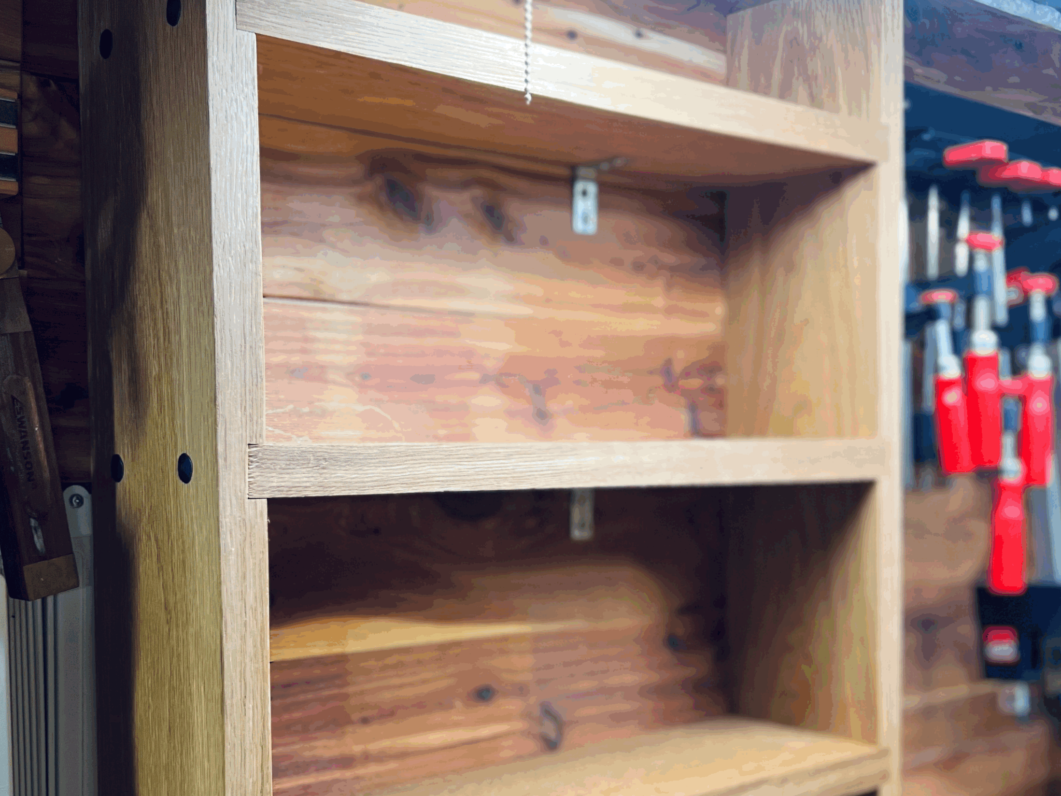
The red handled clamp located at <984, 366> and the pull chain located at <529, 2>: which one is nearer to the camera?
the pull chain

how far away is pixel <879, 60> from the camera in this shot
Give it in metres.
0.870m

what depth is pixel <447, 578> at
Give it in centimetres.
82.7cm

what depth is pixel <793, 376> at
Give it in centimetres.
91.0cm

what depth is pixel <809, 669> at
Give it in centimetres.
90.8cm

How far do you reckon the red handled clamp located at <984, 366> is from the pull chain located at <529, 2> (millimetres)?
409mm

